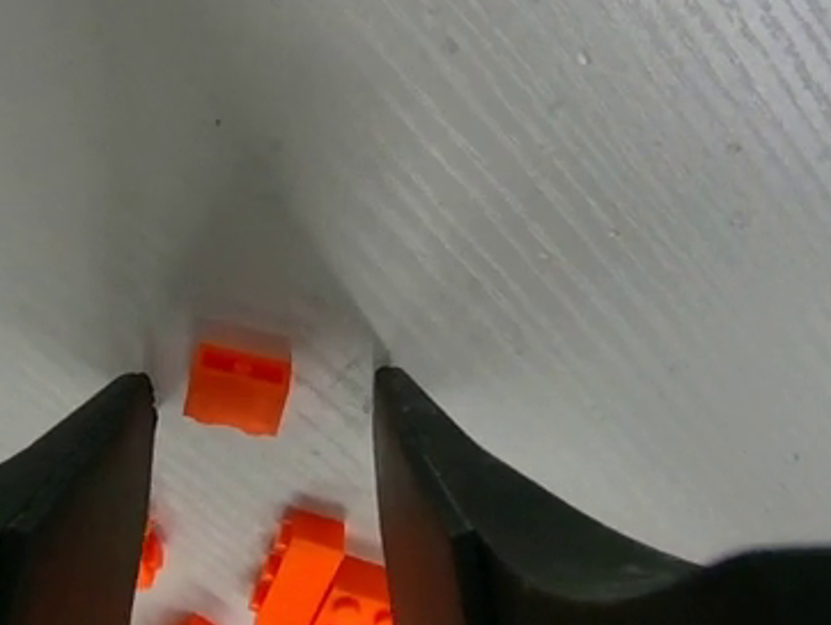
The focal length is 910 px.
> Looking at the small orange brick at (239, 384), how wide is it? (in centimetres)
1.6cm.
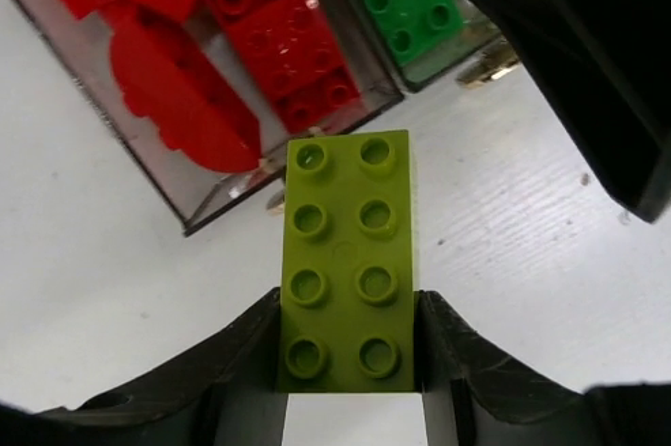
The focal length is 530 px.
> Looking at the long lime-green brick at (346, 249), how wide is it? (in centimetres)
3.1cm.
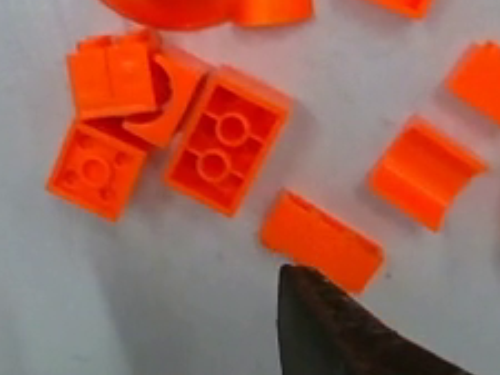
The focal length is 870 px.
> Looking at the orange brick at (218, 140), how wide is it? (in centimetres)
1.6cm.
